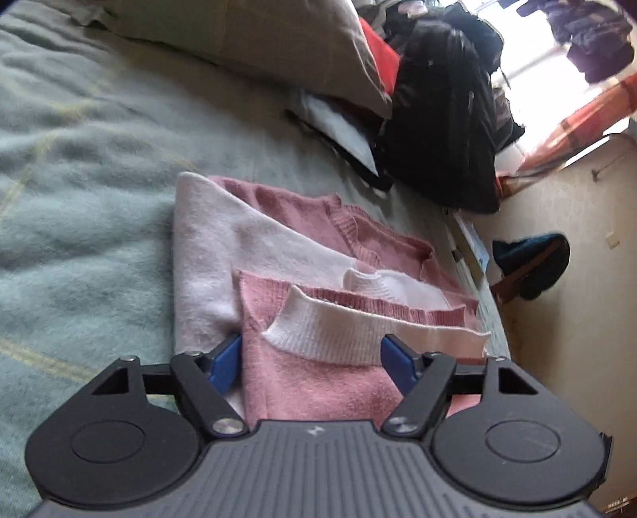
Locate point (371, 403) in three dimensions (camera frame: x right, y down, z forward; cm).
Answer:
(3.6, 8.8, 17.7)

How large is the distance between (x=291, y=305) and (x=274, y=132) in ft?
0.685

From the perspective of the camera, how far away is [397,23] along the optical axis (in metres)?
1.144

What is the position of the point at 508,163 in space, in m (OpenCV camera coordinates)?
(1.445, -0.787, 1.776)

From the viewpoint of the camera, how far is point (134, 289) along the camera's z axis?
0.418 ft

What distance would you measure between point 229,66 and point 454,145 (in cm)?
35.6

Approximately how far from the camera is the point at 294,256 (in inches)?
8.35

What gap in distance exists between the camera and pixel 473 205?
576 mm

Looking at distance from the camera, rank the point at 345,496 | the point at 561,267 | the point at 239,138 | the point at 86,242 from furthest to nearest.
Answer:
the point at 561,267 → the point at 239,138 → the point at 86,242 → the point at 345,496

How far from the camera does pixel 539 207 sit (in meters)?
1.517

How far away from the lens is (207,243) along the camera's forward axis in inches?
6.20

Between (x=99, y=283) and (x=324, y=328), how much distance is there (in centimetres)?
12.6

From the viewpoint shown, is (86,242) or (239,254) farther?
(239,254)

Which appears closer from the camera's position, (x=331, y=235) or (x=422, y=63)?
(x=331, y=235)

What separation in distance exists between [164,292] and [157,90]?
0.183 m

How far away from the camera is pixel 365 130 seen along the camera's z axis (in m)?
0.520

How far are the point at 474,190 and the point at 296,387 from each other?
0.514 metres

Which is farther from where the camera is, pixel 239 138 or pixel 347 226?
pixel 347 226

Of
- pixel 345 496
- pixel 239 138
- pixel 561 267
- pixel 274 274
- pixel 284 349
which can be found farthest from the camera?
pixel 561 267

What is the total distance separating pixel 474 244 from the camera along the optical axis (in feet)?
2.458

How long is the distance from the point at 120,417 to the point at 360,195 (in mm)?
354

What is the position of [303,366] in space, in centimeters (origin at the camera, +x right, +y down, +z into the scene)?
(-0.7, 5.5, 16.0)

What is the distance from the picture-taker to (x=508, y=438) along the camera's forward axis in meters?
0.047
